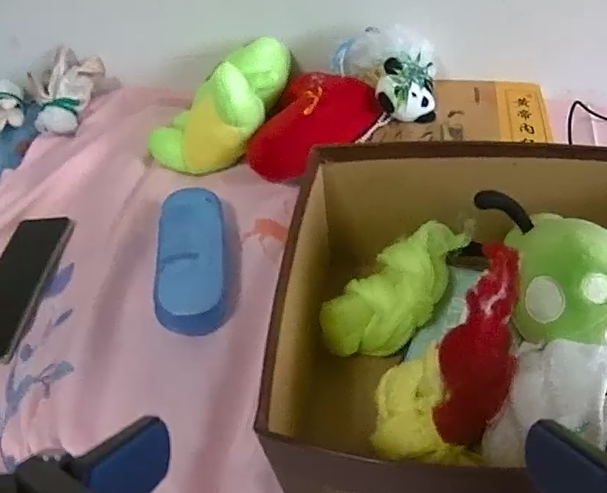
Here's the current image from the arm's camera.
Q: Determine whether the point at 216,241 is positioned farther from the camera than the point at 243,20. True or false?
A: false
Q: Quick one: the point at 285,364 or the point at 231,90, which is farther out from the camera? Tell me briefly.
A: Farther: the point at 231,90
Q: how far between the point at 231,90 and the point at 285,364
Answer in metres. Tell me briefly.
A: Somewhere around 0.308 meters.
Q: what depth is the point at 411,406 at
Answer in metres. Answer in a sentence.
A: It's 0.284 meters away.
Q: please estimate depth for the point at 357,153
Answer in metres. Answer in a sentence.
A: I'd say 0.358 meters.
